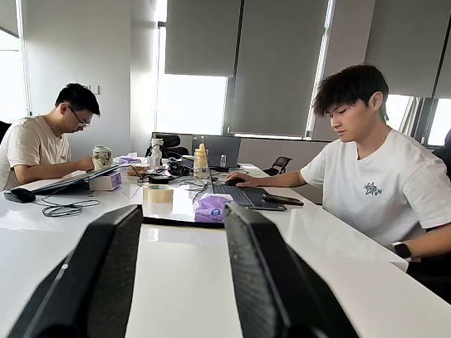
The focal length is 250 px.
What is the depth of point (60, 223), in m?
0.637
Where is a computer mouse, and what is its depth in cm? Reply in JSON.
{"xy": [18, 195], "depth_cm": 79.0}
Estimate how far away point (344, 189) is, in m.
0.933
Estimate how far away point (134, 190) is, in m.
1.001
